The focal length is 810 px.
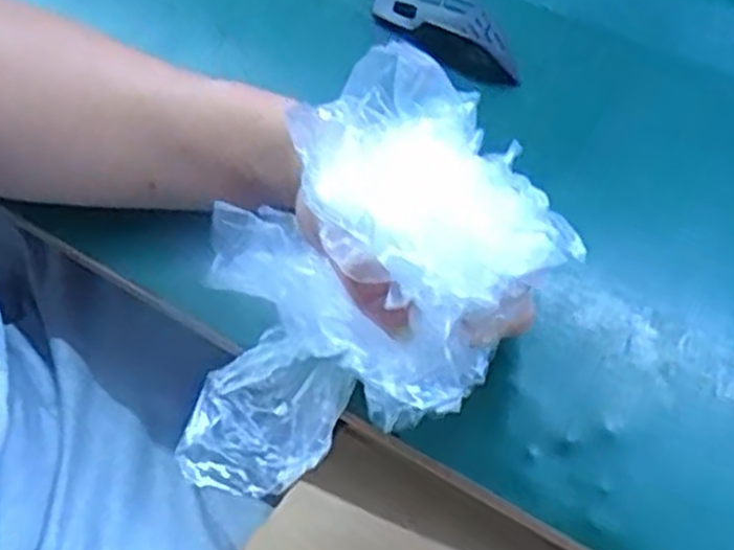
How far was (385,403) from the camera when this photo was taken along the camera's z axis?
0.353 m

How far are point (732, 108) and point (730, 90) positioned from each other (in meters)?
0.010

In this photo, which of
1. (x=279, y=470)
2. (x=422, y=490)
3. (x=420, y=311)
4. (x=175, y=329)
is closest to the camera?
(x=420, y=311)

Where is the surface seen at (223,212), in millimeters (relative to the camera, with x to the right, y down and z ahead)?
(-60, -26, 340)

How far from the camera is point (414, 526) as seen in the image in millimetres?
395

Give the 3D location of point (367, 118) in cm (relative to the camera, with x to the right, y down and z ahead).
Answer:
(0.0, -6.0, 31.0)

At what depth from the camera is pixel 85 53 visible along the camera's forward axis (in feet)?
1.330

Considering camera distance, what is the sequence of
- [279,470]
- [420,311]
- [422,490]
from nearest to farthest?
[420,311], [279,470], [422,490]

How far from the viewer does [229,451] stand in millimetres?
341

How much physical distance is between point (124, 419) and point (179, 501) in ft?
0.205

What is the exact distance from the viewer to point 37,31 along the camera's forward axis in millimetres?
413

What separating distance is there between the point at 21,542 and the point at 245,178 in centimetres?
21.6

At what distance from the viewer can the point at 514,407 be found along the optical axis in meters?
0.365

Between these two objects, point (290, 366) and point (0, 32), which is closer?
point (290, 366)

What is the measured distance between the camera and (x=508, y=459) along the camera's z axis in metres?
0.354

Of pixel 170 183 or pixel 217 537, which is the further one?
pixel 217 537

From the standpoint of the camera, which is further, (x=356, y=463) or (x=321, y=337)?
(x=356, y=463)

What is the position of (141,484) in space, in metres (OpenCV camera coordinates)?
(-0.127, 0.119, 0.469)

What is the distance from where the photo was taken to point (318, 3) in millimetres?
489

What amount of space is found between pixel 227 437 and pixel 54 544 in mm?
150

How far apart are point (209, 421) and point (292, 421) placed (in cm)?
3.5

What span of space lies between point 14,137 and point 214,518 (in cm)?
22.9

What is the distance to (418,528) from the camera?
1.294 feet
